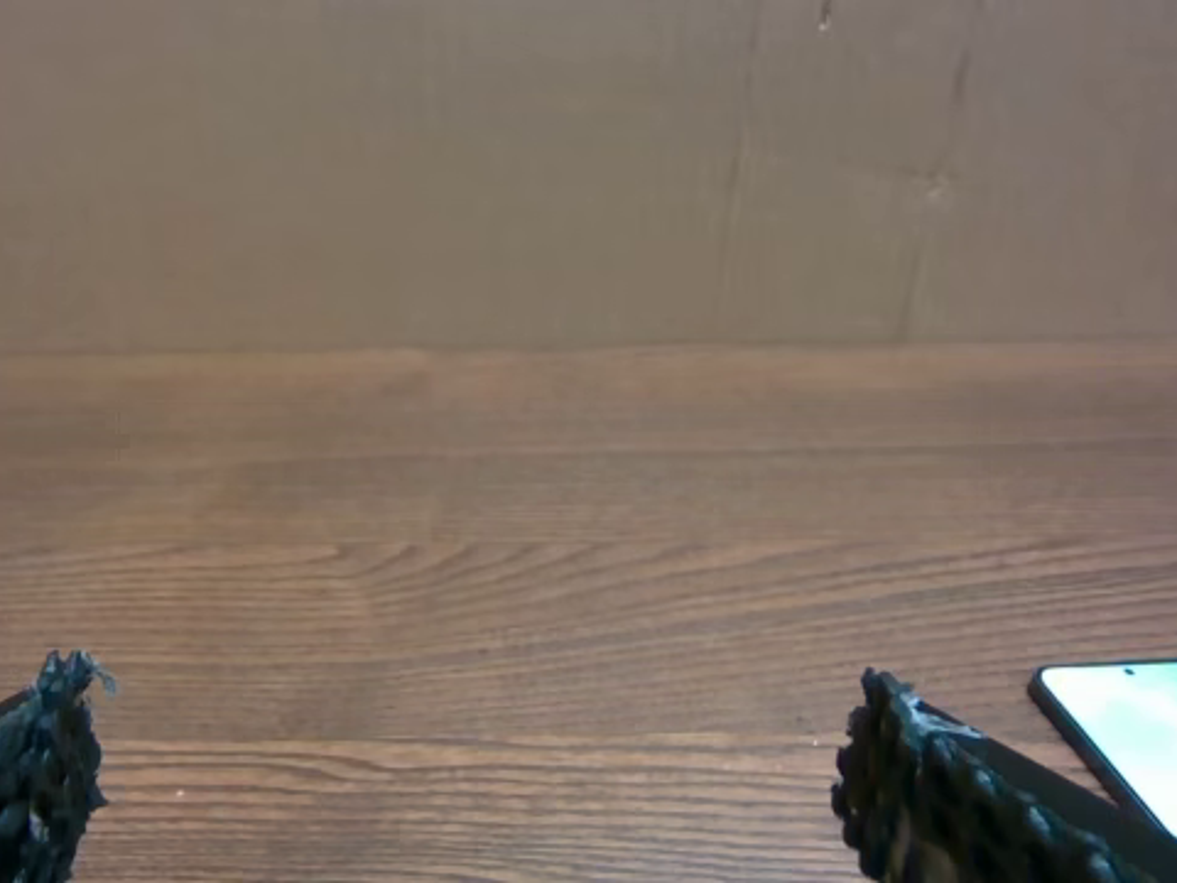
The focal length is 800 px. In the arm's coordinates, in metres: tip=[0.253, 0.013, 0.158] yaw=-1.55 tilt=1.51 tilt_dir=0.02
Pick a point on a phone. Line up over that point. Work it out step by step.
Phone: pixel (1156, 719)
Where the gripper would land: below the image
Gap right in the image ≈ 0.249 m
Gap up in the image ≈ 0.138 m
Image right, in the arm's axes = (cos(yaw), sin(yaw)) = (cos(-1.55), sin(-1.55)) = (0.021, -1.000)
Image up, in the arm's axes = (-sin(yaw), cos(yaw)) = (1.000, 0.021)
Move = gap right × image right + gap up × image up = 0.249 × (0.021, -1.000) + 0.138 × (1.000, 0.021) = (0.143, -0.246) m
New position = tip + move = (0.253, 0.013) + (0.143, -0.246) = (0.396, -0.233) m
Length of the move = √(0.143² + (-0.246)²) = 0.285 m
Lined up already (within 0.02 m)? 0.285 ≥ 0.02, so no
